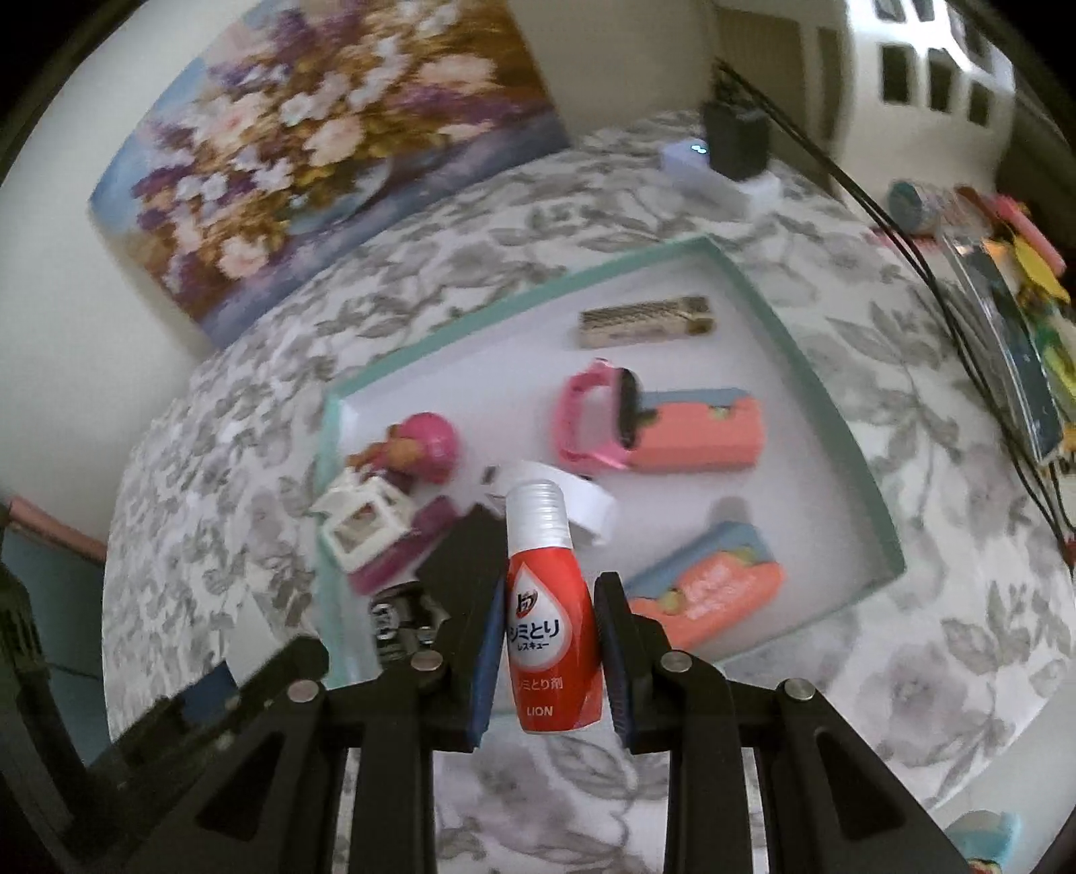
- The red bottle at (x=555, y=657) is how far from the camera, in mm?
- Looks like 101 mm.
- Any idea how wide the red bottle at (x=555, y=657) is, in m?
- Probably around 0.023 m.
